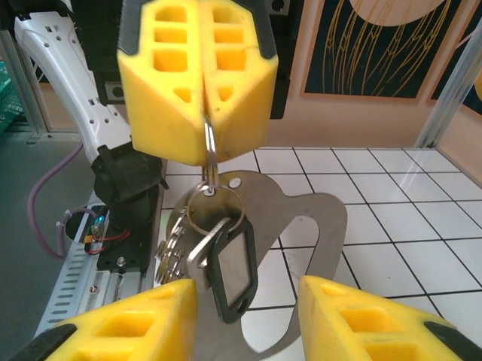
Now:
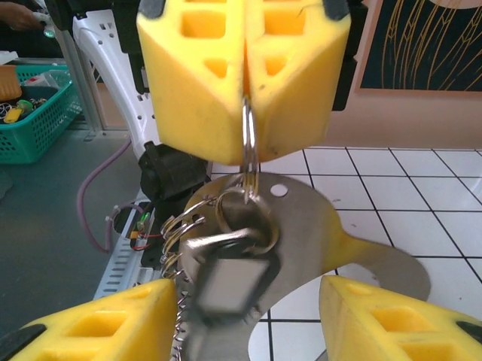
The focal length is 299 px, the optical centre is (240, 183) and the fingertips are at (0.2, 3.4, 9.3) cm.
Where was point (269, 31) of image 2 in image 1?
[220, 67]
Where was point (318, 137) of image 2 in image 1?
[260, 143]
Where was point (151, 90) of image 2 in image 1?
[129, 109]
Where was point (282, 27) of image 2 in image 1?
[230, 64]
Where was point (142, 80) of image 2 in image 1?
[106, 93]
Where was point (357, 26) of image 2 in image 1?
[287, 55]
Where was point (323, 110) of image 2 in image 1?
[261, 125]
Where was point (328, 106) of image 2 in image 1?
[265, 121]
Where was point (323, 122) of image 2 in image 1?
[262, 132]
